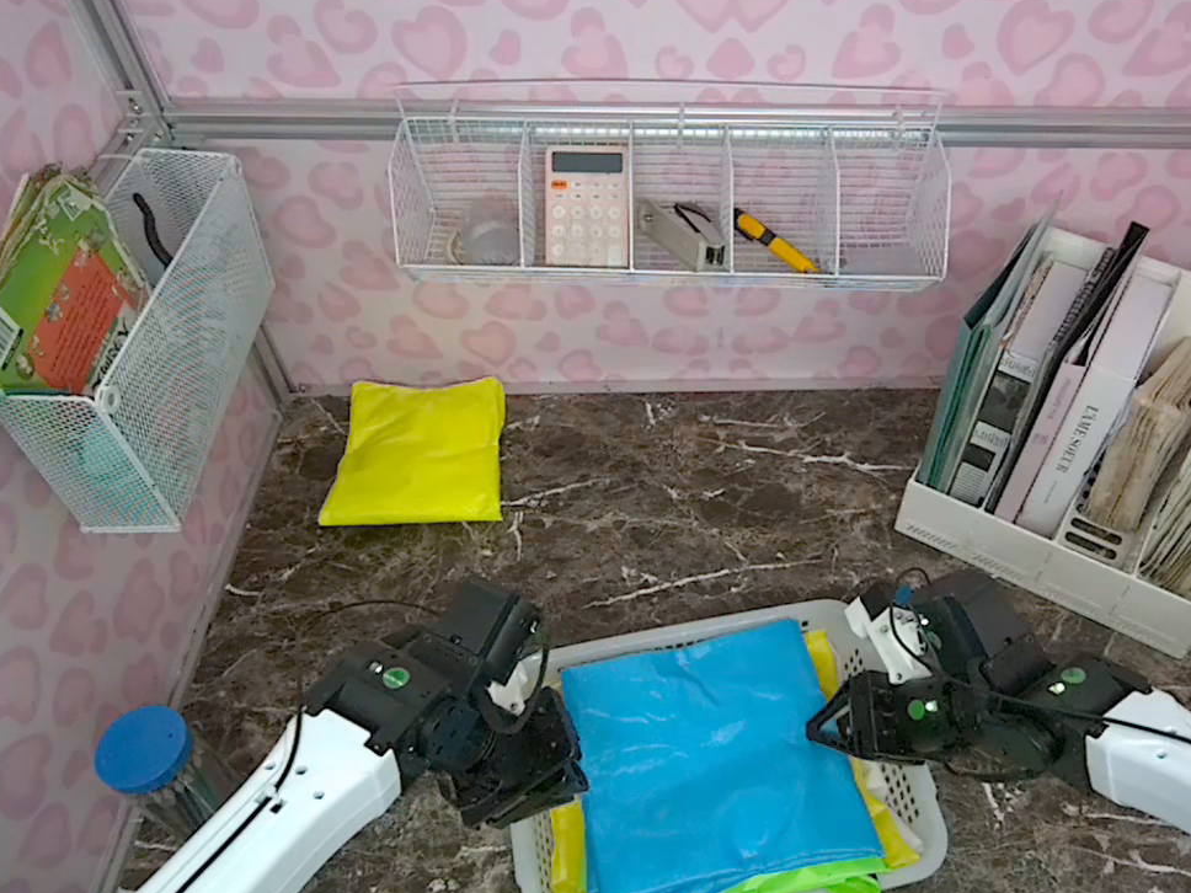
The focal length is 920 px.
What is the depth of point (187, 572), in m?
1.065
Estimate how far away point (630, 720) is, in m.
0.818
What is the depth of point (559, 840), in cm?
78.5
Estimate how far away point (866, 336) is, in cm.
121.2
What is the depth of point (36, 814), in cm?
81.1
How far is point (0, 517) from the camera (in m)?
0.780
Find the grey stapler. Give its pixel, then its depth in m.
(697, 241), 0.908 m
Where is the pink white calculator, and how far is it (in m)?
(586, 182), 0.966 m
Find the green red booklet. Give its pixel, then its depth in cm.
(63, 284), 74.8 cm
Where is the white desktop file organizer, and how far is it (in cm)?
(1109, 422), 90.7 cm
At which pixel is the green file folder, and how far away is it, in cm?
(981, 336), 85.7 cm
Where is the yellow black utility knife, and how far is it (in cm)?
(749, 224), 101.4 cm
